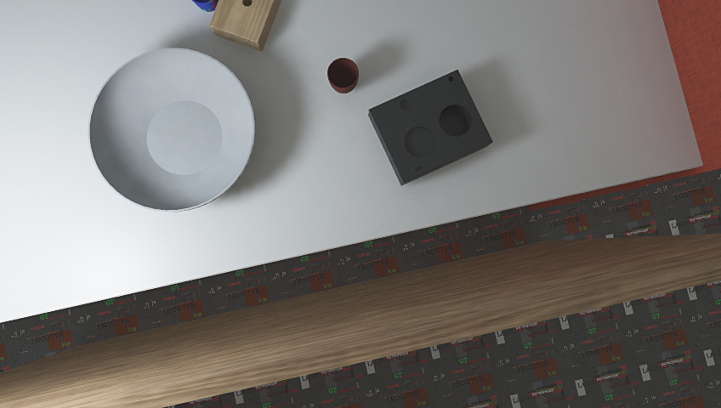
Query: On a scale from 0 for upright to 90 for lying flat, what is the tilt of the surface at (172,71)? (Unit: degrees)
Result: About 51°
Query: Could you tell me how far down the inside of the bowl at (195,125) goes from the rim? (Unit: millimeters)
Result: About 62 millimeters
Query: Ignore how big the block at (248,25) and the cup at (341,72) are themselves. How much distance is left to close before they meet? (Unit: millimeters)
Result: About 119 millimeters
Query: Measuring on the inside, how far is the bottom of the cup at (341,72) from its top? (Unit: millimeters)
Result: About 47 millimeters
